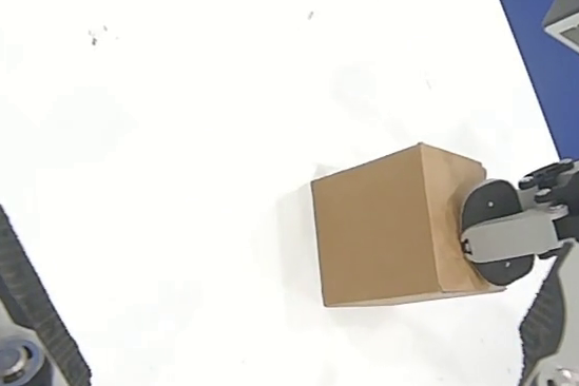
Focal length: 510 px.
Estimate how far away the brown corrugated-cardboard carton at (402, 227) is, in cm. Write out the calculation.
Physical size ≈ 8.2 cm
Edge pixels: (393, 154), (412, 300)
Size in pixels = √((412 − 393)² + (300 − 154)²) = 147 px
Distance = focal length × physical size ÷ size in pixels = 510 × 8.2 ÷ 147 = 28.4 cm
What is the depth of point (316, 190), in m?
0.320
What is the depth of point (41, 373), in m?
0.074
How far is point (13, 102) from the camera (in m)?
0.203
